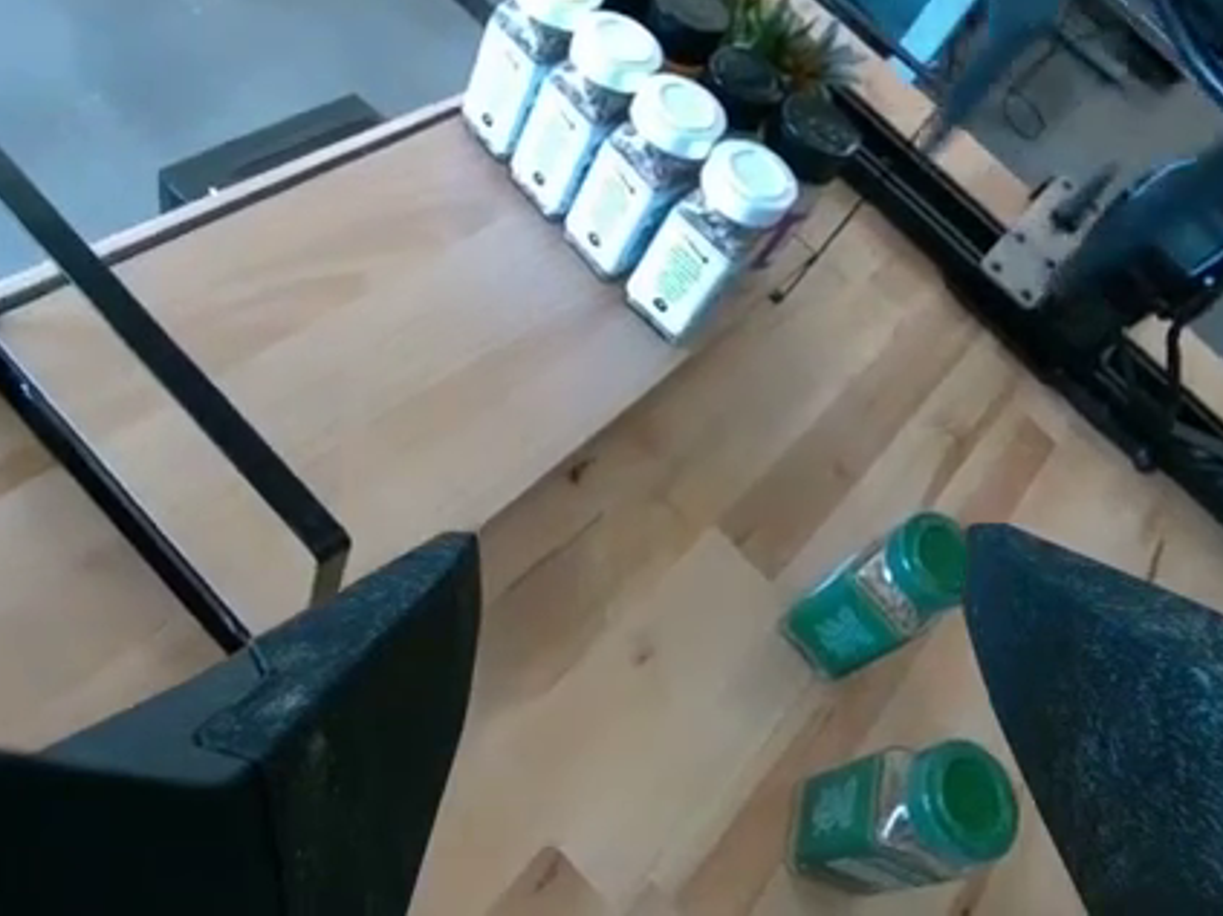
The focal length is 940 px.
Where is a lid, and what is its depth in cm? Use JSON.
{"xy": [750, 189], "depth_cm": 43.0}
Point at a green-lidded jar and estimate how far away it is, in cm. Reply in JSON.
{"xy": [903, 819], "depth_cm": 36.2}
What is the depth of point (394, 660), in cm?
7.9
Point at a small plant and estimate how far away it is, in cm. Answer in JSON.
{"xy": [808, 50], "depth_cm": 61.9}
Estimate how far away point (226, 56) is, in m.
1.634
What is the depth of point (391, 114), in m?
1.704
